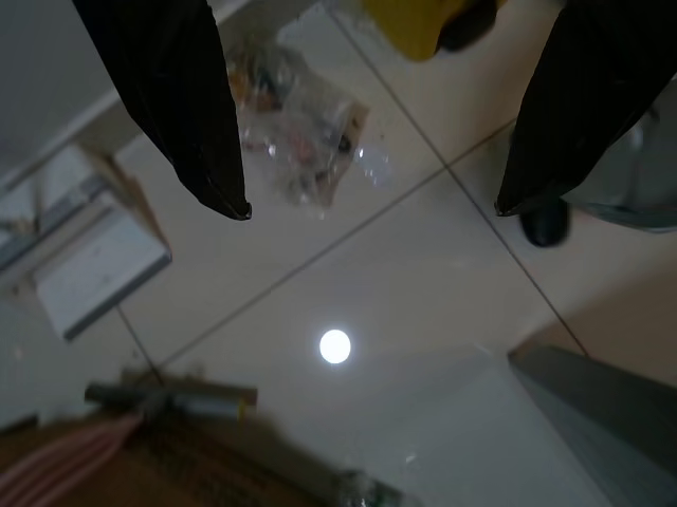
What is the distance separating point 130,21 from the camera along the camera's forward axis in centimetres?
6.3

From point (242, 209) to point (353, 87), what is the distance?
0.622m

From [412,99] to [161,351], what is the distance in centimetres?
57.2

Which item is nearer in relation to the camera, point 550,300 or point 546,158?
point 546,158

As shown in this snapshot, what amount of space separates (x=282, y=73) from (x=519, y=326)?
0.536 metres

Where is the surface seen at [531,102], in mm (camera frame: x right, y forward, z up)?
(44, 97, 33)

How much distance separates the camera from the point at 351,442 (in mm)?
666

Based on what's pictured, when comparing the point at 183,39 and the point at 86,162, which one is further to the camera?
the point at 86,162

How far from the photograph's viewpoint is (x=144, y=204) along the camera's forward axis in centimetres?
68.9

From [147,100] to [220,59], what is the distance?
0.080ft

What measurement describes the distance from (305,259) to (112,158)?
37.3 cm

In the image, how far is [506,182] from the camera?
4.41 inches

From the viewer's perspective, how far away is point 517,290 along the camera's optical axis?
65.1 centimetres

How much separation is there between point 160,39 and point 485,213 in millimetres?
650

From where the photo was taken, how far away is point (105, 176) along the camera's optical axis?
0.681 meters

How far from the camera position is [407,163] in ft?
2.218

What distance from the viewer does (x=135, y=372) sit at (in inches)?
27.70

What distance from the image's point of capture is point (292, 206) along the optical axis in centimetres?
68.3

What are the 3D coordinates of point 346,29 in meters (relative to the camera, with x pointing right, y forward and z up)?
(0.012, 0.689, 0.354)

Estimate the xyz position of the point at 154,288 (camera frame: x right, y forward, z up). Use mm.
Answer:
(-299, 695, -66)
